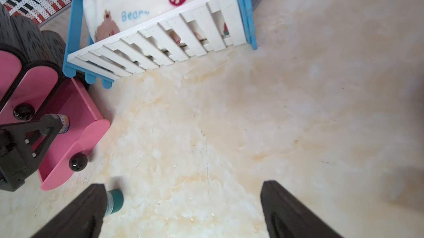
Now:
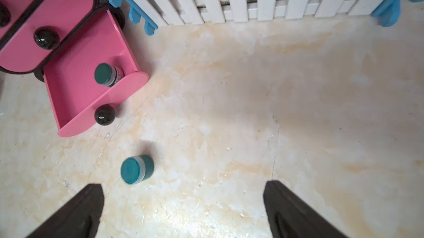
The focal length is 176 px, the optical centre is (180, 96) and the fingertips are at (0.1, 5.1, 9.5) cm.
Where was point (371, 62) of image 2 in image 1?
[254, 75]
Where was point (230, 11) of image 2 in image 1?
[156, 60]
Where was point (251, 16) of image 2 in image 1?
[174, 59]
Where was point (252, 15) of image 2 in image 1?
[174, 58]
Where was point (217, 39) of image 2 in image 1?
[156, 80]
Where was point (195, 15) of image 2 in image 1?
[135, 67]
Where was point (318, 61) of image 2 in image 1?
[223, 82]
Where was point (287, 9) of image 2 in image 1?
[192, 51]
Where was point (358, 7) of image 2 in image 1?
[235, 41]
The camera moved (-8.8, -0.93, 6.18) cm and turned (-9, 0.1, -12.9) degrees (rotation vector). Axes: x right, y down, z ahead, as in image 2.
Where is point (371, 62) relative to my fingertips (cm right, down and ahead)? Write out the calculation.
In image 1: (254, 75)
Lens distortion: small
Without the rotation = (254, 75) rotated by (9, -0.1, 12.9) degrees = (261, 64)
Shift in x = 261 - 371 = -110 px
Pixels from centre = 261 - 180 = 81 px
Depth = (focal length * move right - pixels from centre * move ahead) / shift = (176 * (-8.8) - 81 * 6.18) / (-110) = (-1548.8 - 500.58) / (-110) = -2049.38 / (-110) = 18.6 cm
Right of the camera ≈ 20.2 cm
Down from the camera ≈ -3.3 cm
Offset = (right, down, depth) - fingertips = (20.2, -3.3, 18.6) - (0.1, 5.1, 9.5) = (20.1, -8.4, 9.1) cm
Would the fingertips close on that exact spot? no
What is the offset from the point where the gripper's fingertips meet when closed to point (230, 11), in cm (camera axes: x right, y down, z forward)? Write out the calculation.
In image 1: (156, 60)
Lens distortion: small
Without the rotation = (156, 60) rotated by (9, -0.1, 12.9) degrees = (167, 25)
Shift in x = 167 - 230 = -63 px
Pixels from centre = 167 - 180 = -13 px
Depth = (focal length * move right - pixels from centre * move ahead) / shift = (176 * (-8.8) - (-13) * 6.18) / (-63) = (-1548.8 - (-80.34)) / (-63) = -1468.46 / (-63) = 23.3 cm
Right of the camera ≈ 6.5 cm
Down from the camera ≈ -10.5 cm
Offset = (right, down, depth) - fingertips = (6.5, -10.5, 23.3) - (0.1, 5.1, 9.5) = (6.4, -15.6, 13.8) cm
Would the fingertips close on that exact spot? no
